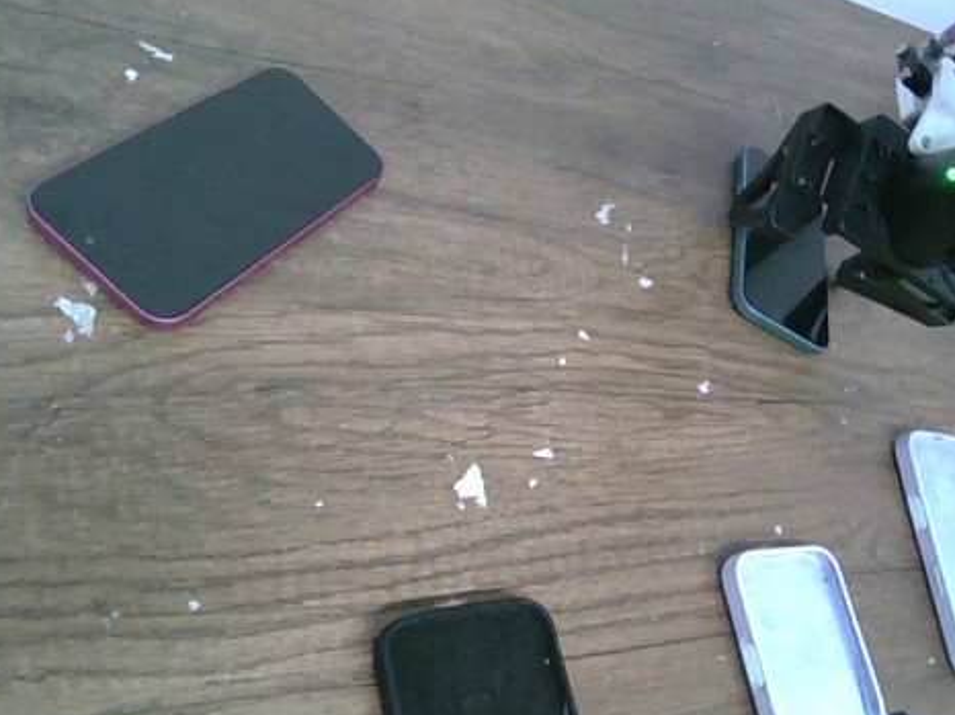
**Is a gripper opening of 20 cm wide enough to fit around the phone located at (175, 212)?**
Yep.

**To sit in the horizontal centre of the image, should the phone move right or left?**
right

